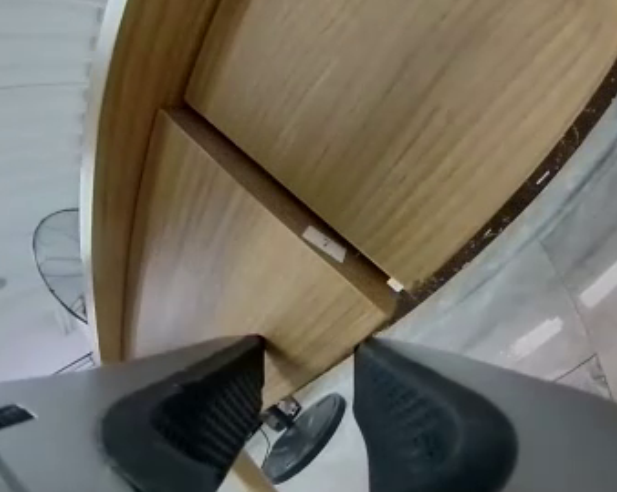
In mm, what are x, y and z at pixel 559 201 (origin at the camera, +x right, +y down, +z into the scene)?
(790, -108, 687)

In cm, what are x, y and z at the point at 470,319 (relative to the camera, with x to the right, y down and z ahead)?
(47.3, 23.1, 75.8)

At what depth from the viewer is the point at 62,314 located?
17.848ft

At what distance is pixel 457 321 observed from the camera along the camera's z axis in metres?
0.82

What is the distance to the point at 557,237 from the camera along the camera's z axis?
0.59m

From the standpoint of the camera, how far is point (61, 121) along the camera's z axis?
6.228ft

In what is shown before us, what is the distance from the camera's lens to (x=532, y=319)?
510mm

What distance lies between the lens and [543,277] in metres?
0.56

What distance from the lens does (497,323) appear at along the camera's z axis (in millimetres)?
623

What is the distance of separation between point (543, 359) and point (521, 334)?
113mm

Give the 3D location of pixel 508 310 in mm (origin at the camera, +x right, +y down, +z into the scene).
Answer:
(496, 179, 613)

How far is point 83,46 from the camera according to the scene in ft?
5.14

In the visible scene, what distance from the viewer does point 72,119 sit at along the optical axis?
1.98m
